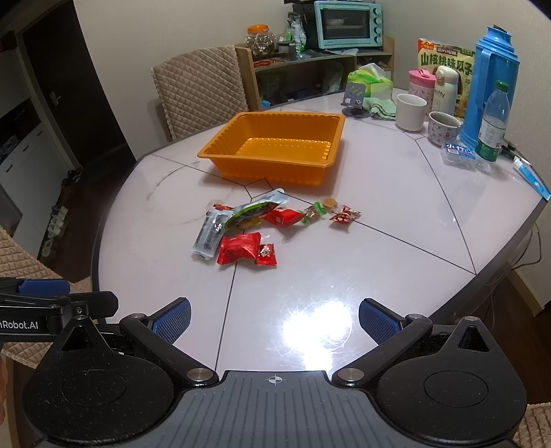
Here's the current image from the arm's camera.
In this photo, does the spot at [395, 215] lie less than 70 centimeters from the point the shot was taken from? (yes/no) Yes
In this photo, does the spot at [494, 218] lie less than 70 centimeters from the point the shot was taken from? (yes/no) Yes
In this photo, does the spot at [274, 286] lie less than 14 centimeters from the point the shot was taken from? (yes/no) No
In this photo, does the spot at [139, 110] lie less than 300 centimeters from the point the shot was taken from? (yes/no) Yes
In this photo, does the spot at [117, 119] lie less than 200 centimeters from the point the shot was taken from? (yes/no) Yes
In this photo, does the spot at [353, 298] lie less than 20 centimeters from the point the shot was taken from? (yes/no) No
